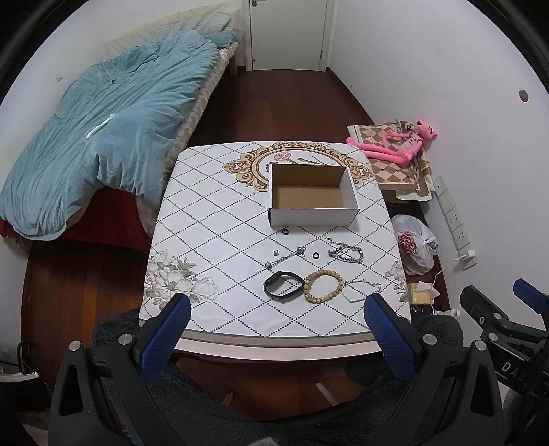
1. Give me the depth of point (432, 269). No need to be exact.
82 cm
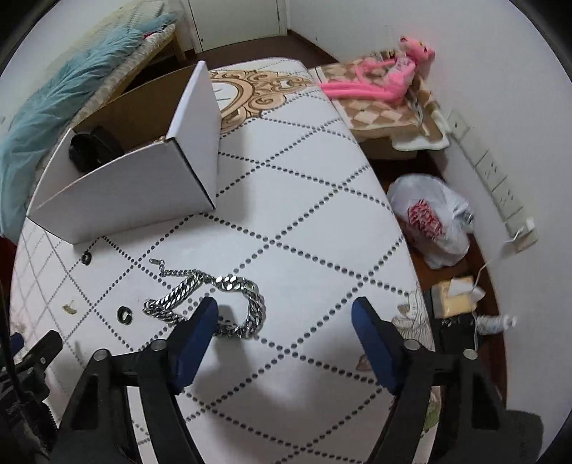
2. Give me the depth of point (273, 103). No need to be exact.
20 cm
